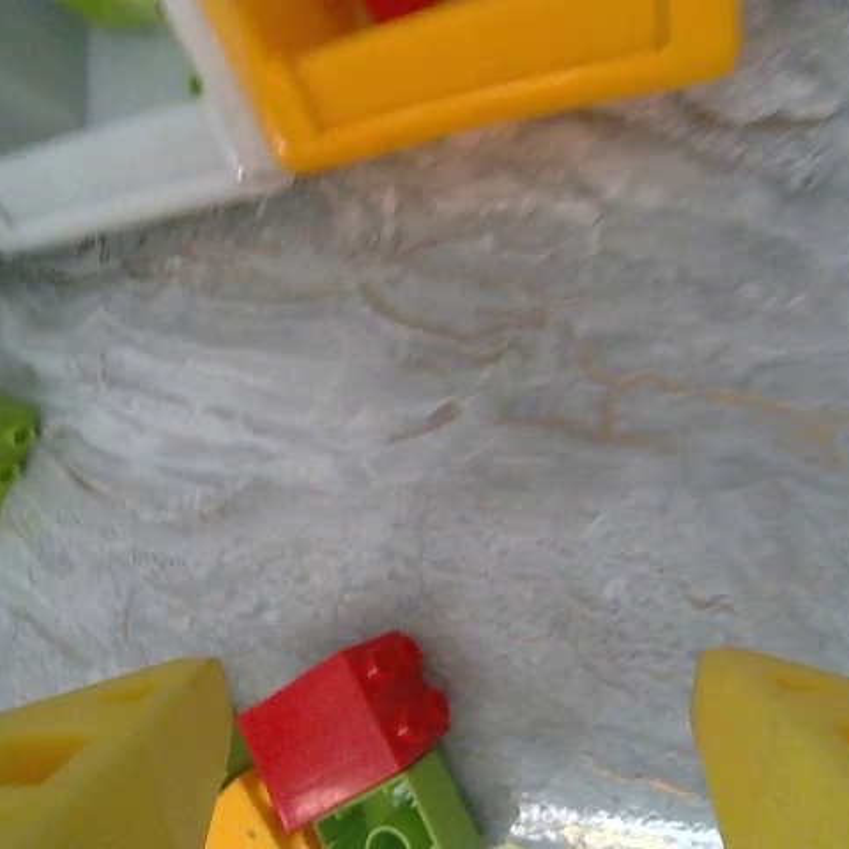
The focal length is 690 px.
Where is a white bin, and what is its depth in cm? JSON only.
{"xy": [20, 167], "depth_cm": 21.3}
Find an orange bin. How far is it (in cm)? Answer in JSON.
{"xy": [347, 87], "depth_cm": 17.4}
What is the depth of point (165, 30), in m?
0.255
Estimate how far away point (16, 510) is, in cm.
26.3
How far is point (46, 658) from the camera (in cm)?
24.9
